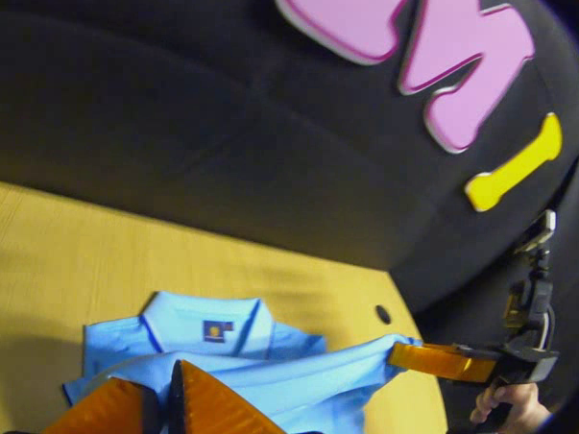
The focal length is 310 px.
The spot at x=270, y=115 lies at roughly 25.8cm from the camera.
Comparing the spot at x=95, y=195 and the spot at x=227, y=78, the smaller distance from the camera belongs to the spot at x=227, y=78.
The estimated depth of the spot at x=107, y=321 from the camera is 24.8cm.
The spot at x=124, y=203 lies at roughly 32.9cm from the camera.
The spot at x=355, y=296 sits 60.0cm from the camera.
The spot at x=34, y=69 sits 14.1cm from the camera.
